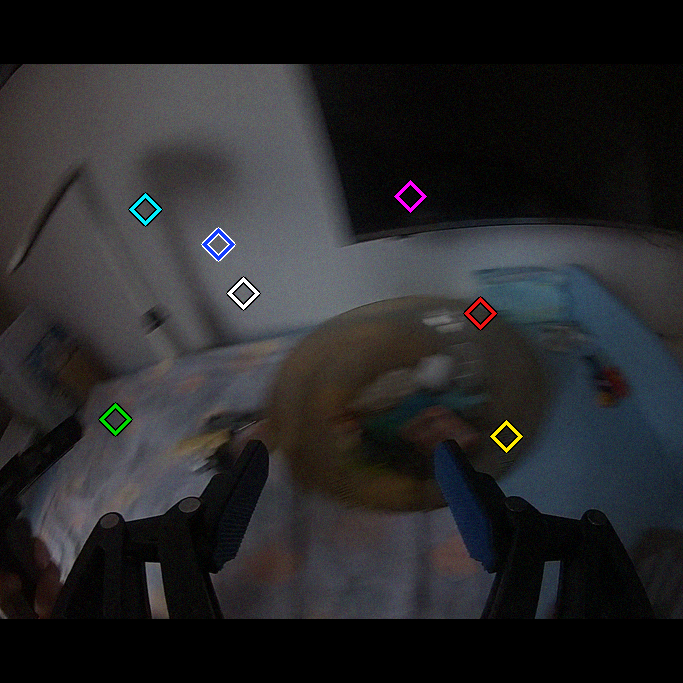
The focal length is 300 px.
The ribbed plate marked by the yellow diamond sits 213 mm from the camera.
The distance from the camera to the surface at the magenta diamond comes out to 288 mm.
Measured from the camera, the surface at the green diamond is 461 mm away.
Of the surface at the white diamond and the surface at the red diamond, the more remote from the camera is the surface at the white diamond.
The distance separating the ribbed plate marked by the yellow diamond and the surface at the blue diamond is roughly 467 mm.
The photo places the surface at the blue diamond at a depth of 434 mm.
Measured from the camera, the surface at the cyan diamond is 387 mm away.
